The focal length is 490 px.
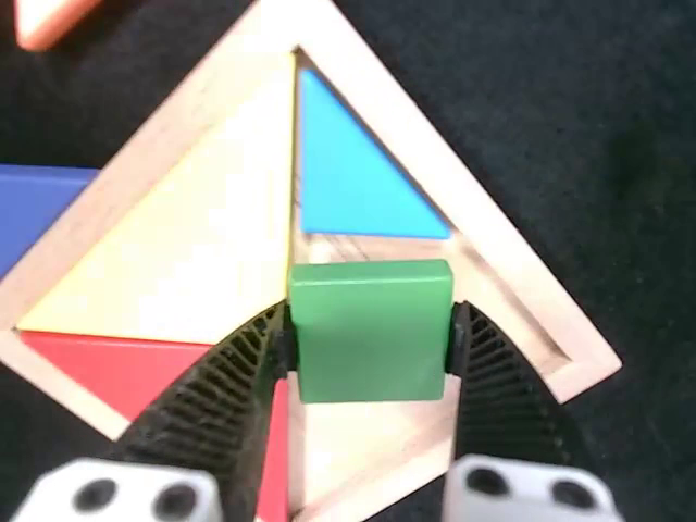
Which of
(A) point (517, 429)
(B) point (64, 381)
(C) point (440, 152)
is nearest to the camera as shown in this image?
(A) point (517, 429)

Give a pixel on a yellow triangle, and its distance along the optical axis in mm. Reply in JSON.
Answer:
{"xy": [197, 250], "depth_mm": 119}

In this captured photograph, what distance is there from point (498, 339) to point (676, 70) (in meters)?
0.07

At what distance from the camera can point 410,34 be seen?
0.353 feet

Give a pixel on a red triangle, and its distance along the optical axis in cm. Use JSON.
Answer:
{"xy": [132, 371], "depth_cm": 13.2}

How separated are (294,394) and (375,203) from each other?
6.2 cm

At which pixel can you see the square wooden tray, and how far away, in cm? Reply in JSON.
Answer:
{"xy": [522, 283], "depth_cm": 12.8}

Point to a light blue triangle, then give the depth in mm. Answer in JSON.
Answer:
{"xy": [348, 175], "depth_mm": 113}

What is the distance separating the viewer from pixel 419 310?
113 mm

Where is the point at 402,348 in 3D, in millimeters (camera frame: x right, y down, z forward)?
(15, 23, 118)

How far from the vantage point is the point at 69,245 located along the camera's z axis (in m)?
0.12

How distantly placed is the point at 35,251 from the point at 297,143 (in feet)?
0.22

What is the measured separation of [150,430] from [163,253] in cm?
4.5

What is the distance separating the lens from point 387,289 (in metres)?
0.11

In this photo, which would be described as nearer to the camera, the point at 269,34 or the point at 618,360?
the point at 269,34

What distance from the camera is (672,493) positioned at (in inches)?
6.42

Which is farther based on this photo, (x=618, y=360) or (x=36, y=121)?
(x=618, y=360)

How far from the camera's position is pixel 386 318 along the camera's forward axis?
0.12m

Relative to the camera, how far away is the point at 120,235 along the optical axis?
117 mm

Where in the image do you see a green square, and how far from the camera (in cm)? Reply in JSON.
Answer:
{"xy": [370, 332], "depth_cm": 11.7}

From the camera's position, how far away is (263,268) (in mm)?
121

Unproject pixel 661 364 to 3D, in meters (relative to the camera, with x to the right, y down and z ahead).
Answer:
(0.092, 0.032, 0.143)
